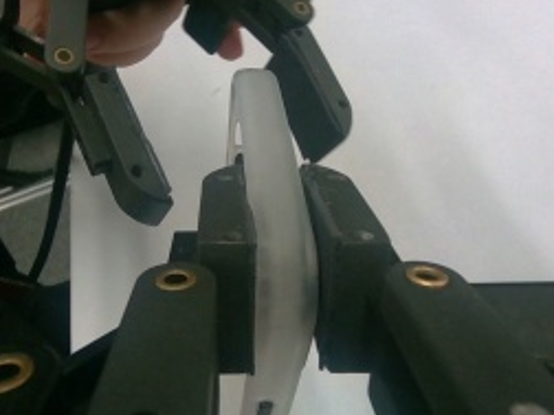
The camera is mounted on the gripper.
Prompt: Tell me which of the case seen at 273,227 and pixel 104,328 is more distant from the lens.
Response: Pixel 104,328

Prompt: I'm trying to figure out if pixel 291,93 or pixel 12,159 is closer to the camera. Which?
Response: Pixel 291,93

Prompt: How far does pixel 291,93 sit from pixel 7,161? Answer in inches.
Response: 60.1 in

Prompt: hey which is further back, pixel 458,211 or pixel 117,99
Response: Pixel 458,211

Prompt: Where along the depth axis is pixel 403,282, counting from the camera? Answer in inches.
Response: 2.9 in

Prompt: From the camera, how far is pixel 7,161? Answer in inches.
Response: 56.2 in

